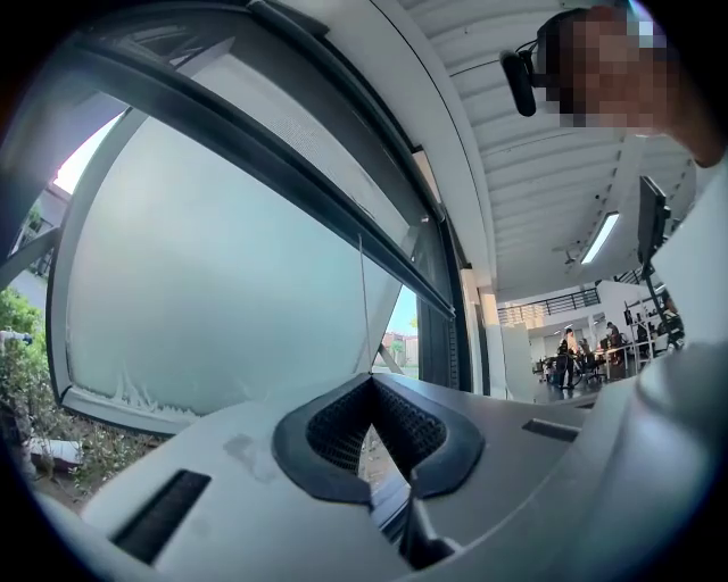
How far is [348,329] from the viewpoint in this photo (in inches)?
19.47

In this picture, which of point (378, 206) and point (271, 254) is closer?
point (271, 254)

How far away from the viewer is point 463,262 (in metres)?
2.06

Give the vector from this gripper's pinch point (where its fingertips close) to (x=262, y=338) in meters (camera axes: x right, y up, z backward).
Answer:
(-0.227, -0.047, -0.209)

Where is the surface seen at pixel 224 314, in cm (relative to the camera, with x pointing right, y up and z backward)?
(-25.9, -4.4, -25.9)

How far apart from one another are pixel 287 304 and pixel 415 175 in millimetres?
492

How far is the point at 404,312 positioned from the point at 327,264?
0.31 meters

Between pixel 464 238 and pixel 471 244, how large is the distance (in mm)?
173

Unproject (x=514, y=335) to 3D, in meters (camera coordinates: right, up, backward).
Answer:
(2.383, -0.742, -2.240)

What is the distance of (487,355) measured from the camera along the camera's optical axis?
229.5 cm

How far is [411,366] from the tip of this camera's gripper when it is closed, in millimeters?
449

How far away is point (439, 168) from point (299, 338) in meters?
1.38

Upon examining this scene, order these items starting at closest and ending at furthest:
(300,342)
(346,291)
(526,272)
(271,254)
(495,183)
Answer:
(271,254)
(300,342)
(346,291)
(495,183)
(526,272)

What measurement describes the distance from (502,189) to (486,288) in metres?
1.90

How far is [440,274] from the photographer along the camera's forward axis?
518 millimetres

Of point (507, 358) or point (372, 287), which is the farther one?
point (507, 358)

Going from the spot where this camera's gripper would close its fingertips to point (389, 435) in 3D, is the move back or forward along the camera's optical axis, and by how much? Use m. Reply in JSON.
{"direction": "back", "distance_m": 0.028}

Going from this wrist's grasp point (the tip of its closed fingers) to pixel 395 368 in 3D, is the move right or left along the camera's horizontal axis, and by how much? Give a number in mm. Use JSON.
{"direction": "right", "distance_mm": 78}

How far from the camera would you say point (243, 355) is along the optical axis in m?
0.29

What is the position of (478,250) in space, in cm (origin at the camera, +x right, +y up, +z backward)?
(135.3, 48.6, -186.7)

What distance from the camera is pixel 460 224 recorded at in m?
1.54

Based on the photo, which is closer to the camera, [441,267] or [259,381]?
[259,381]

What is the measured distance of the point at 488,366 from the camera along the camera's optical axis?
222.5 cm

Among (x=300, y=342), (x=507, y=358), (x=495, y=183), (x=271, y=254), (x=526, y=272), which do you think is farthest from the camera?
(x=526, y=272)

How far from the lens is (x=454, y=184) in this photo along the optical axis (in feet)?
3.78

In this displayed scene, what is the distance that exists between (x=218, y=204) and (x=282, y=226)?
0.13 meters

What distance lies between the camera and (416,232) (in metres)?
0.62
